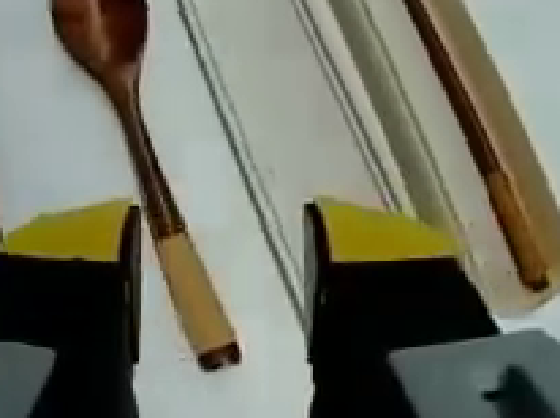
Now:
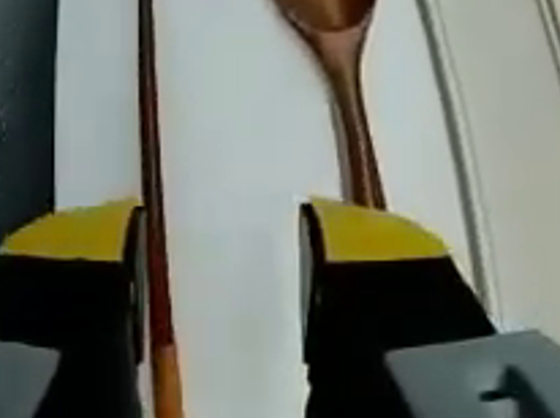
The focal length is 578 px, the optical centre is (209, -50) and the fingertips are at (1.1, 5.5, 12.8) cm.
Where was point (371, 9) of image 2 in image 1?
[143, 45]
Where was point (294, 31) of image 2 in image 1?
[83, 68]
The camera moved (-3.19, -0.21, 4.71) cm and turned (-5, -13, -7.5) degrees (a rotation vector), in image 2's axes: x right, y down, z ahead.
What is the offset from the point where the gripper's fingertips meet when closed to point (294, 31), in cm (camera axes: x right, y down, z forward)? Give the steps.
Same point in image 1: (83, 68)
Lens distortion: too large to triangulate
Depth ~ 19.4 cm
Right of the camera = (x - centre x) * depth / focal length = (294 - 209) * 19.4 / 578 = 2.9 cm
Down from the camera = (y - centre y) * depth / focal length = (31 - (-50)) * 19.4 / 578 = 2.7 cm
From the fingertips = (right, down, depth) - fingertips = (2.9, 2.7, 19.4) - (1.1, 5.5, 12.8) = (1.8, -2.8, 6.6) cm
Between the fingers? no
